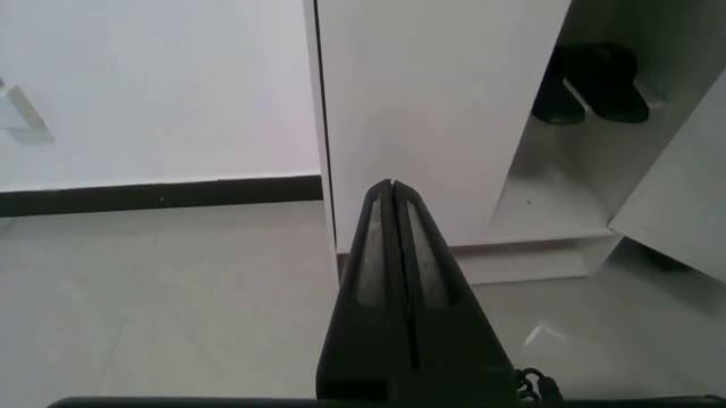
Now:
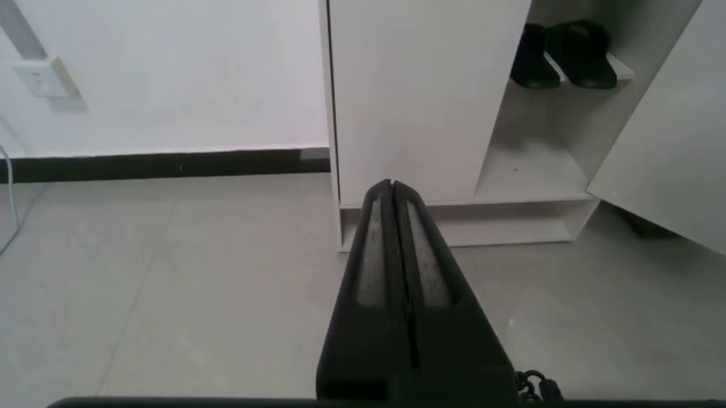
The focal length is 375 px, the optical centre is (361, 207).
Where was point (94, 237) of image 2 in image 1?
[66, 281]
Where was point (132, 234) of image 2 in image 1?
[108, 276]
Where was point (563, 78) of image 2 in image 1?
[586, 108]
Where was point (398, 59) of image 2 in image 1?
[403, 99]
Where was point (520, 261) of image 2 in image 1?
[534, 301]
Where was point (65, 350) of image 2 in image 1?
out of view
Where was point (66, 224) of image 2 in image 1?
[34, 266]
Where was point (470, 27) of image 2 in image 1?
[488, 63]
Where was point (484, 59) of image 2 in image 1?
[503, 97]
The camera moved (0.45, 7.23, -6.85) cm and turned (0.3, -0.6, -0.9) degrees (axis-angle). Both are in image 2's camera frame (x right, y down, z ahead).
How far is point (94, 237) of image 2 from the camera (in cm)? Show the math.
In image 1: (66, 281)
Lens distortion: small
With the camera's turn undone = (66, 281) rotated by (-0.3, 0.6, 0.9) degrees = (71, 278)
Disparity in y = 278 - 237 = 41 px
Pixels from centre = 278 - 207 = 71 px
Depth = (focal length * move down - pixels from centre * move ahead) / disparity = (375 * 7.23 - 71 * (-6.85)) / 41 = (2711.25 - (-486.35)) / 41 = 3197.6 / 41 = 78.0 cm
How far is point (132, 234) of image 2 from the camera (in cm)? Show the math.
In image 1: (108, 276)
Lens distortion: small
With the camera's turn undone = (108, 276) rotated by (-0.3, 0.6, 0.9) degrees = (112, 274)
Disparity in y = 274 - 234 = 40 px
Pixels from centre = 274 - 207 = 67 px
Depth = (focal length * move down - pixels from centre * move ahead) / disparity = (375 * 7.23 - 67 * (-6.85)) / 40 = (2711.25 - (-458.95)) / 40 = 3170.2 / 40 = 79.3 cm
